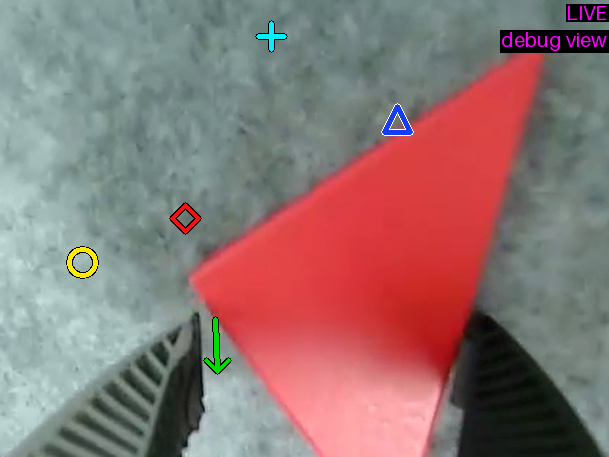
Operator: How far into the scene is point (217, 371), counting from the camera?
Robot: 12.7 centimetres.
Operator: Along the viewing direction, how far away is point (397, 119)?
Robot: It's 11.3 centimetres away.
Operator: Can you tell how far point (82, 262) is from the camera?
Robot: Estimated at 12.0 centimetres.
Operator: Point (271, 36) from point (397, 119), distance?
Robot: That's roughly 2.5 centimetres.
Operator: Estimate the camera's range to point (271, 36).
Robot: The camera is 10.9 centimetres from point (271, 36).
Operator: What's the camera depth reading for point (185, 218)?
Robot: It's about 11.8 centimetres away.
